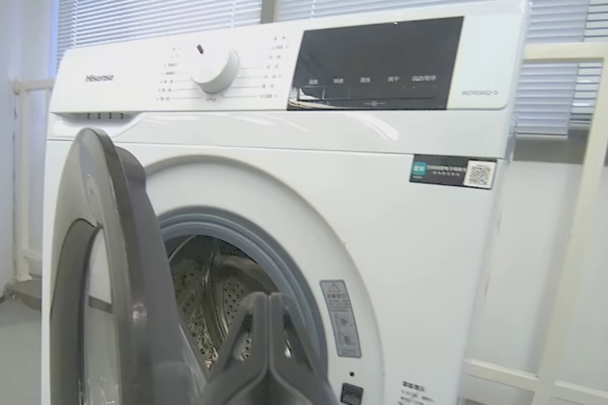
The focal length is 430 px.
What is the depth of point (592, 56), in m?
0.83
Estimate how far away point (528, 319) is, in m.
0.98
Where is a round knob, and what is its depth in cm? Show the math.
Position in the image: (217, 61)
Edges: (211, 93), (218, 48)
Size in the image = sqrt((218 - 211)^2 + (93 - 48)^2) = 46 px
Actual size: about 4.4 cm
Distance from the camera = focal length * actual size / size in the image = 430 * 4.4 / 46 = 41.1 cm
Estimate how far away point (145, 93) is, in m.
0.47
